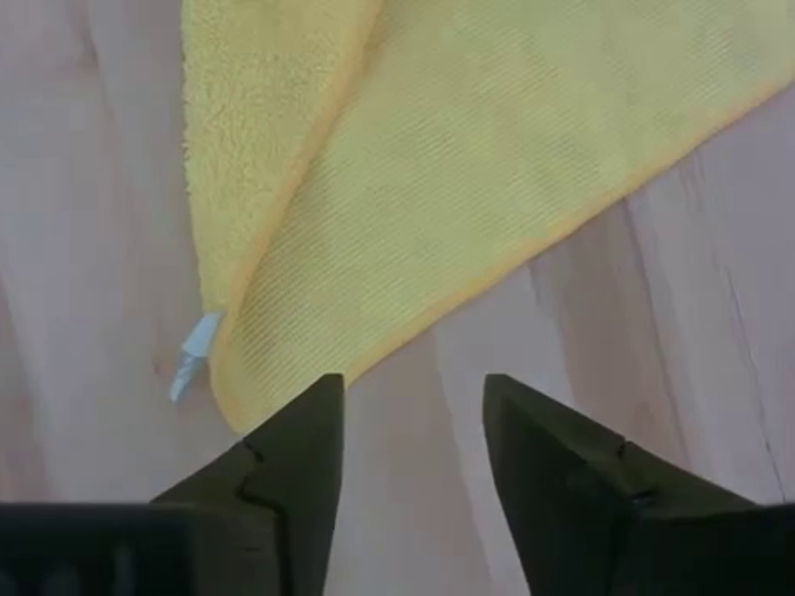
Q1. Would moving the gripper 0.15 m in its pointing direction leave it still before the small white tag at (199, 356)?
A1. No.

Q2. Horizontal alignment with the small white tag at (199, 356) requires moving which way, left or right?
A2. I'd say left.

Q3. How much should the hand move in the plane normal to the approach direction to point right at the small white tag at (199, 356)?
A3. Go 0.068 m left and 0.027 m down.

